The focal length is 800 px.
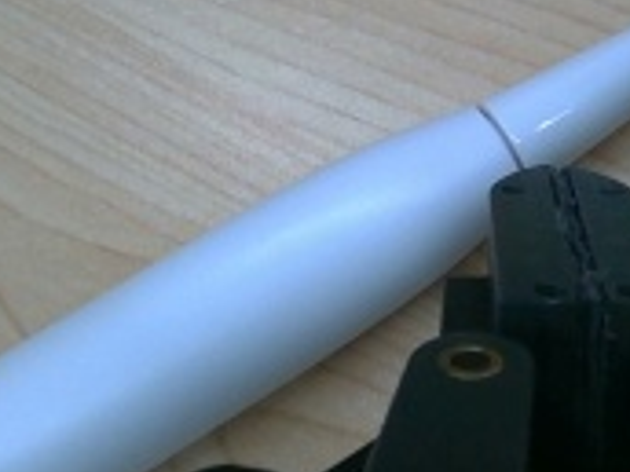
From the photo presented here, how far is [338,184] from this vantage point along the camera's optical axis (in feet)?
0.32

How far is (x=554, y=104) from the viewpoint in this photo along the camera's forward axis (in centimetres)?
9.6

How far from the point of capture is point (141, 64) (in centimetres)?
15.6

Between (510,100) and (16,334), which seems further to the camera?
(16,334)

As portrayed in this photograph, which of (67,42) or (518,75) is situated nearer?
(518,75)

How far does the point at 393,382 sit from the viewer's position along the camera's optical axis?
0.12 m

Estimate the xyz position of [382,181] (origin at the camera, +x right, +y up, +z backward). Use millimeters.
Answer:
(8, 7, -97)

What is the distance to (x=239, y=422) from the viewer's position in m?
0.13

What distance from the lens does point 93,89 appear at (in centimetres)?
15.6

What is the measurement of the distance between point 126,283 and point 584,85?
0.236 ft

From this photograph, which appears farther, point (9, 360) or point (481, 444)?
point (9, 360)

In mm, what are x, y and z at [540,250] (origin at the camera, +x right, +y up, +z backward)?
(23, -2, -80)

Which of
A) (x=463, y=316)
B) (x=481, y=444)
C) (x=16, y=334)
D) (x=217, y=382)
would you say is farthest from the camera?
(x=16, y=334)

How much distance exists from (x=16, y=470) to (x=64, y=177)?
5.3 cm

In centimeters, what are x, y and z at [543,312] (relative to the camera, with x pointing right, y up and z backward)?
(2.2, -0.7, -7.3)

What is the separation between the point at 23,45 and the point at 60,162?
0.03m

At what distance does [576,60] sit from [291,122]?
5.6 cm

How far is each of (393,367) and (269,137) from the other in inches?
1.97

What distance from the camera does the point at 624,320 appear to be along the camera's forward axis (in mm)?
71

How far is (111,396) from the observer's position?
0.12 metres

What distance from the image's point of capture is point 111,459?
4.72 inches

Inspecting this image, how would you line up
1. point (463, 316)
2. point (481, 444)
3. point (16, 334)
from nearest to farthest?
point (481, 444) < point (463, 316) < point (16, 334)

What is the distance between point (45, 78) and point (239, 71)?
3.8cm
